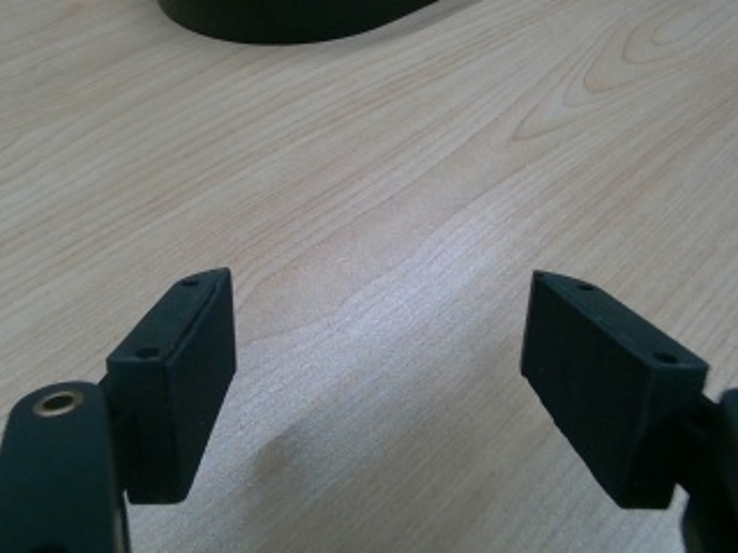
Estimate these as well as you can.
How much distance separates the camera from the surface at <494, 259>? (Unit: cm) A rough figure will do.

15

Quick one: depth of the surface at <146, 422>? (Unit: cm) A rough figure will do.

7

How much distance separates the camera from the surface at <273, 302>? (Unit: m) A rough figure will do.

0.14

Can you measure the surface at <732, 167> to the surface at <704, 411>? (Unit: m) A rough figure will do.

0.15

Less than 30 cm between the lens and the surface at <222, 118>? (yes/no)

yes

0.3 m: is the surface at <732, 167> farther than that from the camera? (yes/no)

no

